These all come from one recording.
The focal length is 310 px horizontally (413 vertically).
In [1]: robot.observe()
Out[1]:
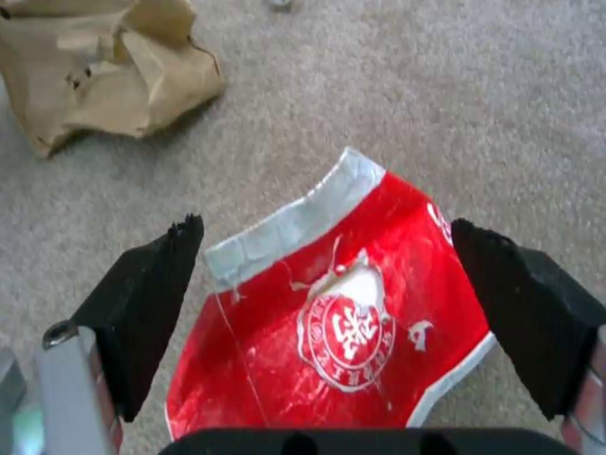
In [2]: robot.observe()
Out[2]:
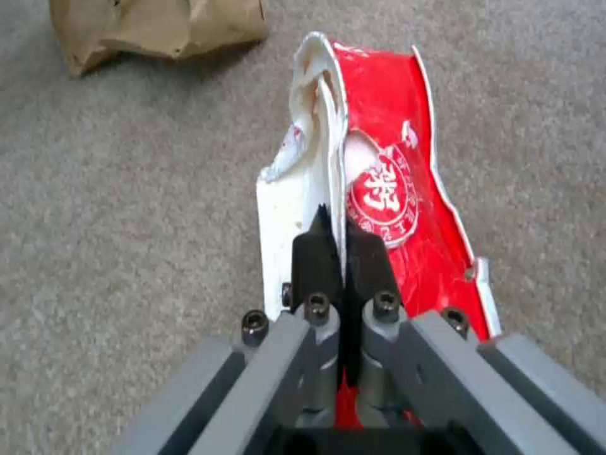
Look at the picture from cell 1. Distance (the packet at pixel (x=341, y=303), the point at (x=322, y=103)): 14.0 cm.
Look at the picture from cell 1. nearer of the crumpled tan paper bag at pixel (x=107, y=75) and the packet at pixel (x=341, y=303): The packet.
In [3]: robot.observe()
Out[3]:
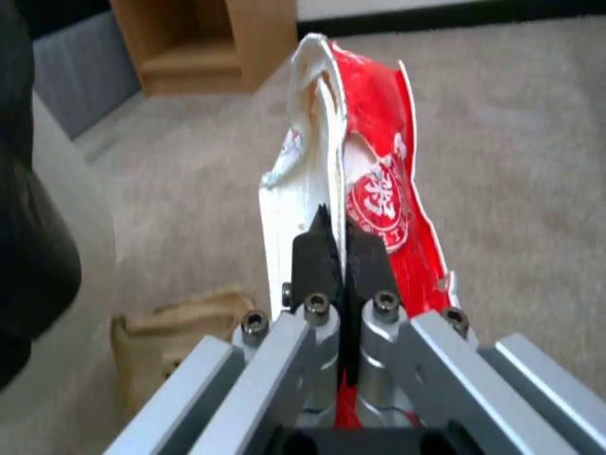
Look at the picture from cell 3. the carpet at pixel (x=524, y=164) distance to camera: 43.2 cm.
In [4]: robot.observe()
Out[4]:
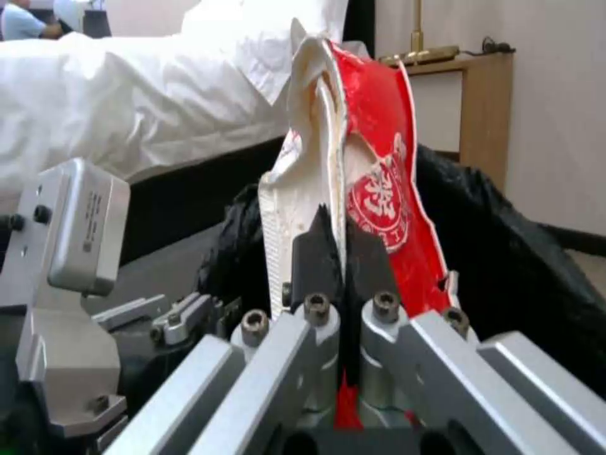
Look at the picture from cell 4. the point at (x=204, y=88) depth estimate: 73.6 cm.
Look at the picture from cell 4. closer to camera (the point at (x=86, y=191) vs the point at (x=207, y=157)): The point at (x=86, y=191).
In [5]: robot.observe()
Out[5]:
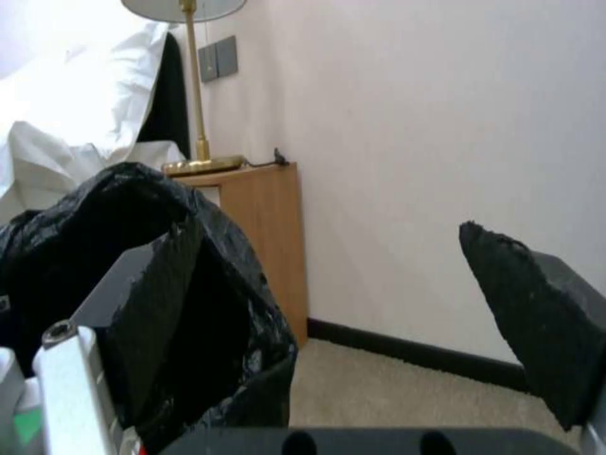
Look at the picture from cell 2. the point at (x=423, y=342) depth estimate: 7.3 cm.
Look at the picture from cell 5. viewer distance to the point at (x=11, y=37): 175.3 cm.
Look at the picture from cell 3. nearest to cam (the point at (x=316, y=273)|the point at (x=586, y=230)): The point at (x=316, y=273).
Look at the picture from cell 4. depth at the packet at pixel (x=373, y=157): 15.1 cm.
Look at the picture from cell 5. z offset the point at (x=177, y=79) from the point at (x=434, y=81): 43.9 cm.
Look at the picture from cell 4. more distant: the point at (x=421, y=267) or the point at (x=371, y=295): The point at (x=421, y=267).
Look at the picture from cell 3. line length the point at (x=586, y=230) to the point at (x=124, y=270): 59.6 cm.
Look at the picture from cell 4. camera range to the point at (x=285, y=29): 77.6 cm.
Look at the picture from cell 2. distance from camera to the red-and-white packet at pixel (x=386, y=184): 14.6 cm.
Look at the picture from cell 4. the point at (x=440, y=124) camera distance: 79.4 cm.
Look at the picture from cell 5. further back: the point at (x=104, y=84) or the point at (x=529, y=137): The point at (x=104, y=84).
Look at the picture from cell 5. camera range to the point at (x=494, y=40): 65.7 cm.
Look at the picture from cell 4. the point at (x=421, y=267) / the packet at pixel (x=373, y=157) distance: 4.7 cm.
